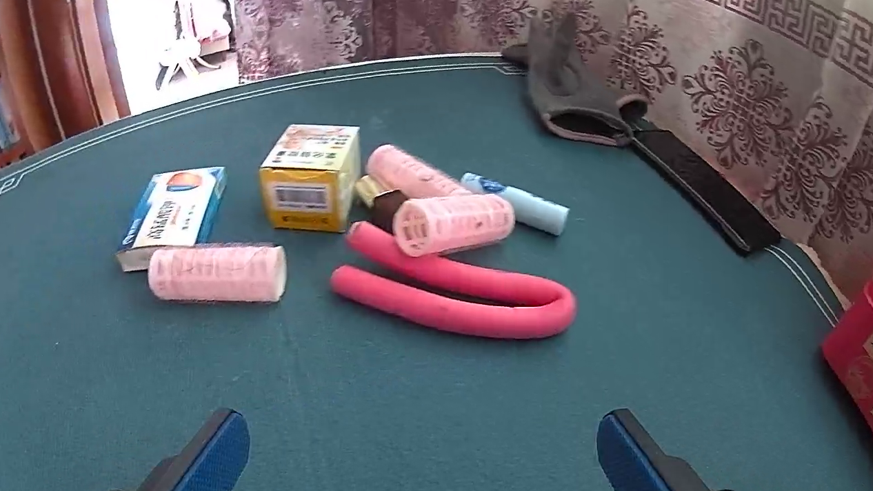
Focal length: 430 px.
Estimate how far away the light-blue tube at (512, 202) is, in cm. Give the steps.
Actual size ≈ 6.9 cm
Endpoints: (460, 182), (565, 223)
Size in the image = √((565 − 460)² + (223 − 182)²) = 113 px
Distance from the camera = focal length × actual size ÷ size in the image = 430 × 6.9 ÷ 113 = 26.3 cm
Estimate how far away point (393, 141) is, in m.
0.317
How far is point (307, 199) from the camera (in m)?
0.223
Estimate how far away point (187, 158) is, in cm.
29.5
